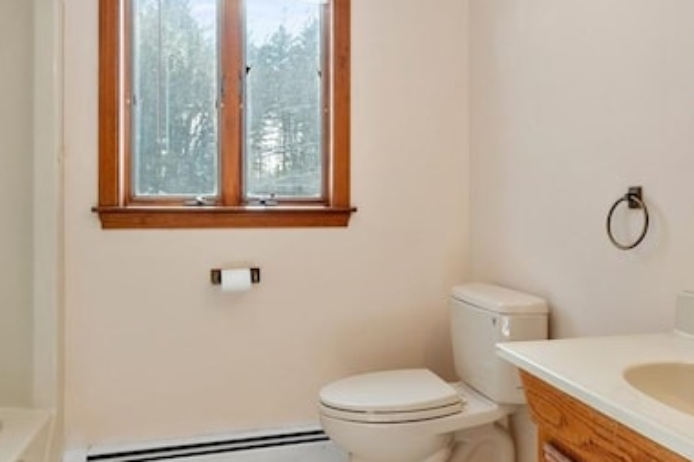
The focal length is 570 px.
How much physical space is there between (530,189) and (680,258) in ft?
2.26

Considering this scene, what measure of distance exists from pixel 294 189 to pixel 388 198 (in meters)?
0.39

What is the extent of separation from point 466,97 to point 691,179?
1265mm

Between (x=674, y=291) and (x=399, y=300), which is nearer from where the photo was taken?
(x=674, y=291)

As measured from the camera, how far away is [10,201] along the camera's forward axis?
201 cm

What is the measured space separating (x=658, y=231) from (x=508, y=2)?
1.11 meters

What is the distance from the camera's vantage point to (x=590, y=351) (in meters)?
1.09

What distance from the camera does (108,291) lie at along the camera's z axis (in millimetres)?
2122

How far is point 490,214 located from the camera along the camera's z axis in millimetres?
2228

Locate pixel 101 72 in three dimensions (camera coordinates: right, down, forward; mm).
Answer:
(-886, -578, 2076)

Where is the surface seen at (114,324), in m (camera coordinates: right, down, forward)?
(-0.85, 0.34, 2.13)

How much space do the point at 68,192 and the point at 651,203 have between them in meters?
1.88

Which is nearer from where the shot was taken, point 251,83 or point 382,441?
point 382,441

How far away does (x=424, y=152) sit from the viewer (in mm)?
2388

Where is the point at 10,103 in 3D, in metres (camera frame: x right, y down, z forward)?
(-1.16, -0.45, 2.00)

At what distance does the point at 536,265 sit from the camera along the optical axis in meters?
1.90

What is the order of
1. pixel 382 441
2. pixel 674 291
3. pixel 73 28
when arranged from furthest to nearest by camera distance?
1. pixel 73 28
2. pixel 382 441
3. pixel 674 291

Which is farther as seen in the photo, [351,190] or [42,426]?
[351,190]

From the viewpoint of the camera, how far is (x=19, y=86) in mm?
1998

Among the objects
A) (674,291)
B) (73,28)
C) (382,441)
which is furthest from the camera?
(73,28)

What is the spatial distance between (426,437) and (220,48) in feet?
5.30

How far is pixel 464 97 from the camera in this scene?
94.9 inches

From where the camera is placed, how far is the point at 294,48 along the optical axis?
7.60 ft
